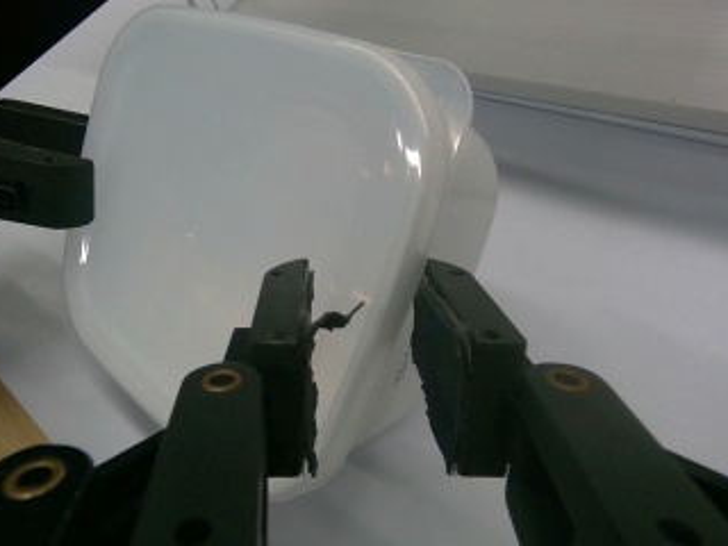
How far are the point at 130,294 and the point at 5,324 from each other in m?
0.131

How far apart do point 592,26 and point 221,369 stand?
242 millimetres

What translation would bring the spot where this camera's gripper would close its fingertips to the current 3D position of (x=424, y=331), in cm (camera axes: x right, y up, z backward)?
(1.2, -0.4, 2.1)

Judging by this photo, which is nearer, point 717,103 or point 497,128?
point 717,103

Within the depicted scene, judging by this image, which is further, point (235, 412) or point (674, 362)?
point (674, 362)

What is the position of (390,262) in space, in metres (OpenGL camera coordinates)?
(0.005, 0.002, -0.097)

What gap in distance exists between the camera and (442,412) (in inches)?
3.28

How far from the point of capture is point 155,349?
0.162 m

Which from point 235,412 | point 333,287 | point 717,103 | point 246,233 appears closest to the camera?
point 235,412

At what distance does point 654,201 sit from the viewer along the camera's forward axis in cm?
19.7

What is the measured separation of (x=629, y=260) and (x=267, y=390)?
0.161 meters

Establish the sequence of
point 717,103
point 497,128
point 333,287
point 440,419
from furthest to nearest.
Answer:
point 497,128, point 717,103, point 333,287, point 440,419

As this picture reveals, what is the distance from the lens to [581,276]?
0.618 ft

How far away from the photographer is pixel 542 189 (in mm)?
212

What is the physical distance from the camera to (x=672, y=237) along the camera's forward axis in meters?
0.188

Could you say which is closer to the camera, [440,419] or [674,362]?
[440,419]

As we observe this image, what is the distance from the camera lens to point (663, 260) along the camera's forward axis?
185 mm

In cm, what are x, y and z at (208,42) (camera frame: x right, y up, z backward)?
(-4.7, 7.0, -14.6)

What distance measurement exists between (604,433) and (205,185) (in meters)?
0.125

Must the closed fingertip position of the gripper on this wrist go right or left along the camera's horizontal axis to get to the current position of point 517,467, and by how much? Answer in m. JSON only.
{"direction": "right", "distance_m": 0.023}

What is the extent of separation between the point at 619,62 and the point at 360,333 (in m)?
0.188

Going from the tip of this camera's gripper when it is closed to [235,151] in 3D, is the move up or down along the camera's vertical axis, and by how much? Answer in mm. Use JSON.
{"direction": "up", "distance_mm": 42}

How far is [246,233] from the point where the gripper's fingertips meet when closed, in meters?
0.041

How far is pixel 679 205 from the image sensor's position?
194mm

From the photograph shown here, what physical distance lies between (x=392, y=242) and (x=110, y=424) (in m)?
0.166

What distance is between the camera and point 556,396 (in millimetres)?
65

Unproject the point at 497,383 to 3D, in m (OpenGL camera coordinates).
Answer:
(0.019, -0.016, -0.074)
